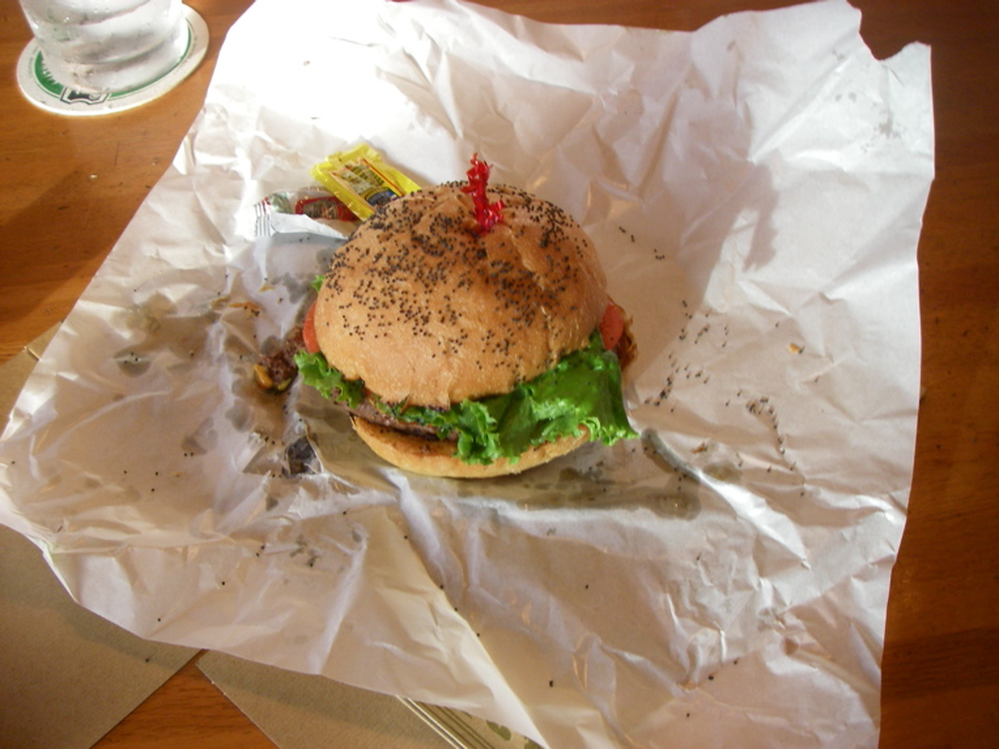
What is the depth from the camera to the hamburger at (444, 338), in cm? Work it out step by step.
Edge pixels: (298, 353), (632, 353)
Physical span across the line of sight ~ 12.6 cm
Span in the image = 632 - 298 = 334 px
Focal length ~ 1100 px
Depth = focal length * physical span / span in the image = 1100 * 12.6 / 334 = 41.5 cm
